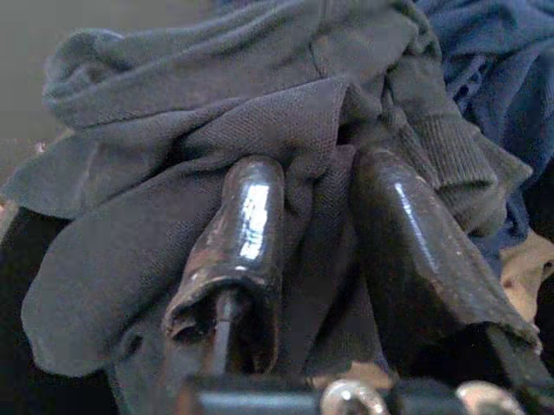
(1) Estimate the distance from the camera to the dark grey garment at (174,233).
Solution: approx. 9.4 centimetres
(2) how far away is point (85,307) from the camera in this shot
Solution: approx. 9.6 centimetres
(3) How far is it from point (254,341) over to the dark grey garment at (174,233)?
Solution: approx. 4.3 centimetres
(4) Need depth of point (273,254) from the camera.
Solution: approx. 6.1 centimetres
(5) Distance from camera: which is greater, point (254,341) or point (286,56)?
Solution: point (286,56)
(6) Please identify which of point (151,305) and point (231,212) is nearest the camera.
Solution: point (231,212)
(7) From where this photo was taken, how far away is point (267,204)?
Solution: approx. 7.0 centimetres
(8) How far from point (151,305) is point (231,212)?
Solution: approx. 4.7 centimetres
